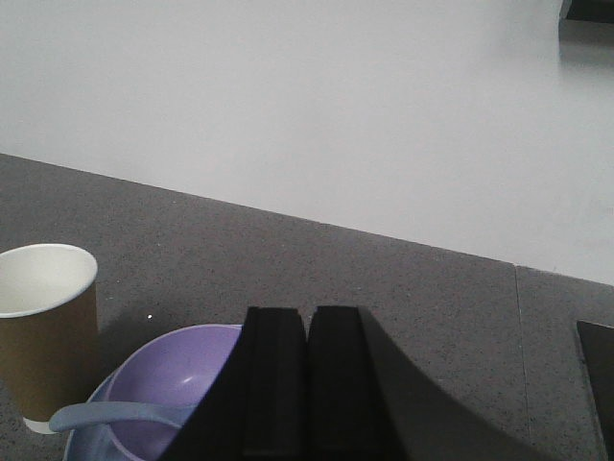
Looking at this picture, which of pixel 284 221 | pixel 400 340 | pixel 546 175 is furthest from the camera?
pixel 284 221

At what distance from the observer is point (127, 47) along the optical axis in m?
0.708

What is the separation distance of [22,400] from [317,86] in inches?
18.73

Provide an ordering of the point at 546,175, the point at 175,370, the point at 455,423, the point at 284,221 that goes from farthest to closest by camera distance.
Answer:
the point at 284,221 → the point at 546,175 → the point at 175,370 → the point at 455,423

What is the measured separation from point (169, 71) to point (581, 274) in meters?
0.636

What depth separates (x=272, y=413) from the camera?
7.5cm

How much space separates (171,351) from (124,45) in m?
0.505

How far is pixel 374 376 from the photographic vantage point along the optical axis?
8.2 cm

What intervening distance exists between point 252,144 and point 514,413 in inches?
18.83

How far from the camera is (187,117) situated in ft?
2.376

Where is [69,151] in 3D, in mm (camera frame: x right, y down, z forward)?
(-414, -111, 831)

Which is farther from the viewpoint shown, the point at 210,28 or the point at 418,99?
the point at 210,28

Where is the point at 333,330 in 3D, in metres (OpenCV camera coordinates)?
(0.005, 0.025, 0.101)

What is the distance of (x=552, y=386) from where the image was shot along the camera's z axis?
1.498 ft

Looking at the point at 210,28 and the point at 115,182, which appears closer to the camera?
the point at 210,28

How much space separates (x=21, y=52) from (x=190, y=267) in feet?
1.614

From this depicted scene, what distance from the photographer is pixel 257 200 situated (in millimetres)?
745

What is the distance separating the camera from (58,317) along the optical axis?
1.077 feet

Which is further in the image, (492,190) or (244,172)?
(244,172)

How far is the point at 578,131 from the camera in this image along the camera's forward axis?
0.556 m

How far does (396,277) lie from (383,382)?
21.07 inches

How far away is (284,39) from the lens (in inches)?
24.66

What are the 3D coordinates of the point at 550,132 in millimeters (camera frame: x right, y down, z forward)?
(287, -98, 566)
